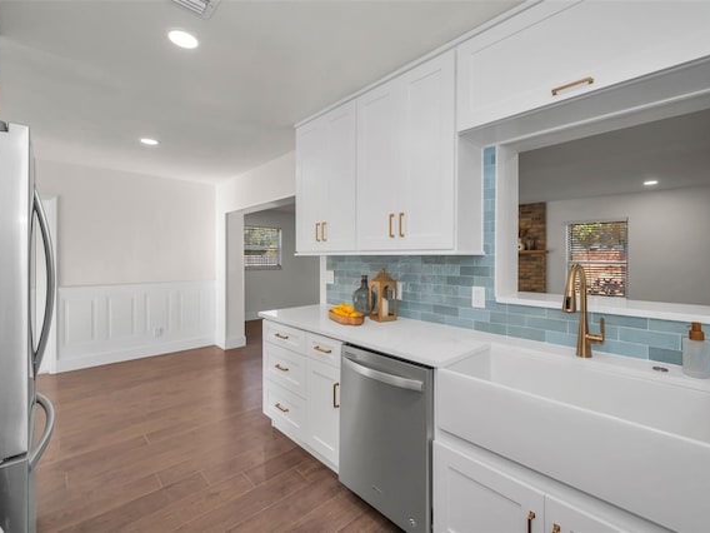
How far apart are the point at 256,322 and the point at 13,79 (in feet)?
18.6

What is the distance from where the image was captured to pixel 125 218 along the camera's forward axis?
14.7 feet

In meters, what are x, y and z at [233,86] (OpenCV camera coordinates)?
(-0.79, -1.17, 2.26)

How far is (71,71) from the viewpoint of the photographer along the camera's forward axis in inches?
82.1

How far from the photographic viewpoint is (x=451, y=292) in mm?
2128

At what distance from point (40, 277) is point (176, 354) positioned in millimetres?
1736

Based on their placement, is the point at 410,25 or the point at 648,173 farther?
the point at 648,173

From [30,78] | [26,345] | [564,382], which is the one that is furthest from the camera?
[30,78]

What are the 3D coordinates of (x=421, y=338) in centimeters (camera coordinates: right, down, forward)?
(36, 38, 183)

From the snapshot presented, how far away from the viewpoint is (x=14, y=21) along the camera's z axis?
5.37ft

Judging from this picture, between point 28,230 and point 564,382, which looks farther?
point 564,382

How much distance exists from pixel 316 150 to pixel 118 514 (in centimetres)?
250

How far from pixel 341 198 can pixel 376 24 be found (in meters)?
1.03

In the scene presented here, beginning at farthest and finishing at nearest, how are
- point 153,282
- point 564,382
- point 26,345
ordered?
point 153,282
point 564,382
point 26,345

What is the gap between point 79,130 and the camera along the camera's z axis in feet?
9.97

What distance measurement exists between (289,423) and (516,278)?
1795 mm

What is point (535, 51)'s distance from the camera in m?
1.45

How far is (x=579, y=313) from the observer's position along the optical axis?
5.24 ft

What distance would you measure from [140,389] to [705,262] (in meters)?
5.94

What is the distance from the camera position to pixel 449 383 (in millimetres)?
1408

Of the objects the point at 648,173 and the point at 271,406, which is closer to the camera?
the point at 271,406

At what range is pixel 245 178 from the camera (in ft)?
14.7

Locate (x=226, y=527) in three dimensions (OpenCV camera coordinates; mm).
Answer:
(-639, 1301, 1732)
